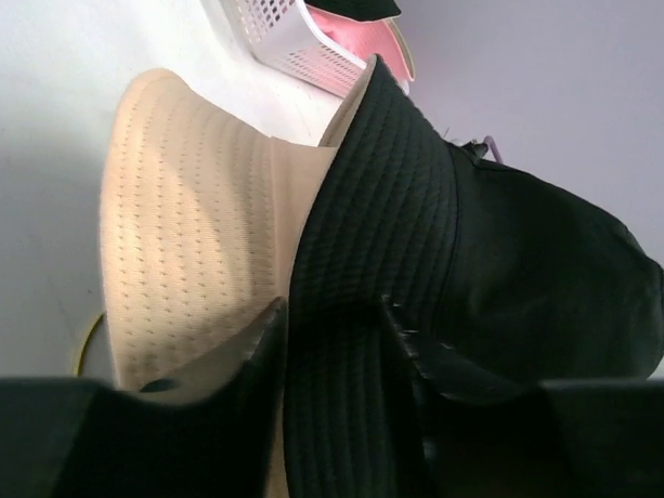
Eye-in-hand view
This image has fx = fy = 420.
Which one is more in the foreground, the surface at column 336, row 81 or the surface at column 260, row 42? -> surface at column 260, row 42
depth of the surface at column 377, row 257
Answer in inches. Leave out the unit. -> 5.7
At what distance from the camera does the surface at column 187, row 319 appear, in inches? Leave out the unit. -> 5.1
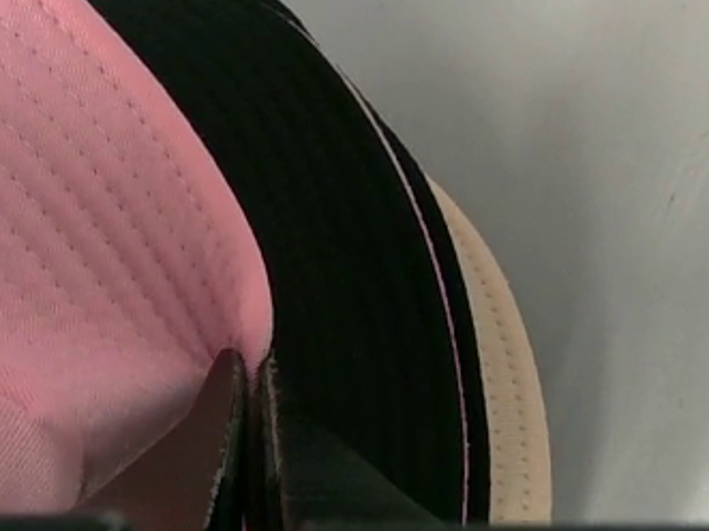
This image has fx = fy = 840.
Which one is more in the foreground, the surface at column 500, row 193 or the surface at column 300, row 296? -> surface at column 300, row 296
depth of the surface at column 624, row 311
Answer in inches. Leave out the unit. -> 8.6
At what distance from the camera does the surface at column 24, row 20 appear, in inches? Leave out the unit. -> 5.6
